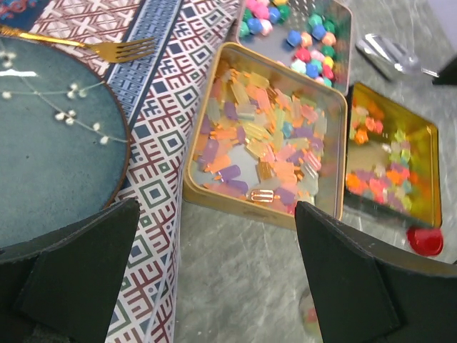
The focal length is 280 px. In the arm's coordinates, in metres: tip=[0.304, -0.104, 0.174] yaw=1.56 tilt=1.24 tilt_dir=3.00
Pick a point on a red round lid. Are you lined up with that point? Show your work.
Red round lid: pixel (427, 241)
Going straight down, the gripper lands at: (170, 235)
Error right in the image ≈ 0.385 m
Error up in the image ≈ 0.008 m, after correcting for the viewing angle (in raw pixels, the point is below the landing spot)
Image right, in the arm's axes = (cos(yaw), sin(yaw)) = (cos(1.56), sin(1.56)) = (0.011, 1.000)
Image up, in the arm's axes = (-sin(yaw), cos(yaw)) = (-1.000, 0.011)
Move = error right × image right + error up × image up = 0.385 × (0.011, 1.000) + 0.008 × (-1.000, 0.011) = (-0.004, 0.385) m
New position = tip + move = (0.304, -0.104) + (-0.004, 0.385) = (0.300, 0.281) m
Distance to move = √((-0.004)² + 0.385²) = 0.385 m
Lined up (within 0.02 m)? 0.385 ≥ 0.02, so no
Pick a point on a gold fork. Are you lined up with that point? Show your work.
Gold fork: pixel (107, 48)
Going straight down, the gripper lands at: (170, 235)
Error right in the image ≈ -0.089 m
Error up in the image ≈ 0.206 m
Image right, in the arm's axes = (cos(yaw), sin(yaw)) = (cos(1.56), sin(1.56)) = (0.011, 1.000)
Image up, in the arm's axes = (-sin(yaw), cos(yaw)) = (-1.000, 0.011)
Move = error right × image right + error up × image up = -0.089 × (0.011, 1.000) + 0.206 × (-1.000, 0.011) = (-0.207, -0.087) m
New position = tip + move = (0.304, -0.104) + (-0.207, -0.087) = (0.097, -0.191) m
Distance to move = √((-0.207)² + (-0.087)²) = 0.225 m
Lined up (within 0.02 m)? 0.225 ≥ 0.02, so no
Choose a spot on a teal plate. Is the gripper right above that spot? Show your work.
Teal plate: pixel (50, 136)
Going straight down, the gripper lands at: (170, 235)
Error right in the image ≈ -0.124 m
Error up in the image ≈ 0.087 m
Image right, in the arm's axes = (cos(yaw), sin(yaw)) = (cos(1.56), sin(1.56)) = (0.011, 1.000)
Image up, in the arm's axes = (-sin(yaw), cos(yaw)) = (-1.000, 0.011)
Move = error right × image right + error up × image up = -0.124 × (0.011, 1.000) + 0.087 × (-1.000, 0.011) = (-0.088, -0.123) m
New position = tip + move = (0.304, -0.104) + (-0.088, -0.123) = (0.216, -0.227) m
Distance to move = √((-0.088)² + (-0.123)²) = 0.151 m
Lined up (within 0.02 m)? 0.151 ≥ 0.02, so no
